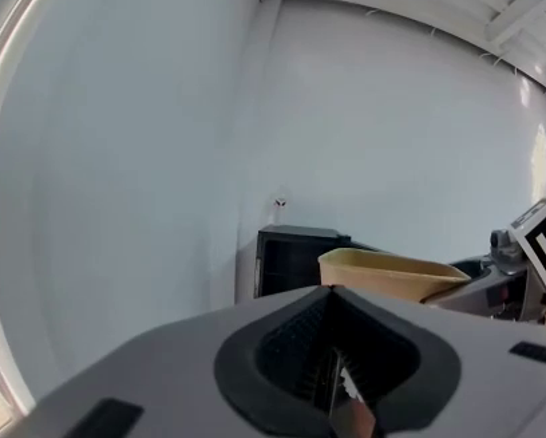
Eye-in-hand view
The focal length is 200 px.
- Given the container @ (383, 276) and the surface at (177, 113), return the one farther from the camera.
- the surface at (177, 113)
- Of the surface at (497, 149) and the surface at (161, 79), which sits deeper in the scene?
- the surface at (497, 149)
- How far off is the fridge @ (289, 253) from whoever took this picture?
- 904 mm
- I need to know: is the surface at (447, 118) over 500 mm from the camera?
- yes
- Under 700 mm from the camera, the surface at (225, 52)?
- no
- The surface at (356, 231) — depth?
- 1143 mm
- Find the distance between the container @ (383, 276) and the fridge @ (289, 253).
- 743 mm
- How far off is the surface at (497, 149) from the surface at (161, 79)?
- 2175 mm
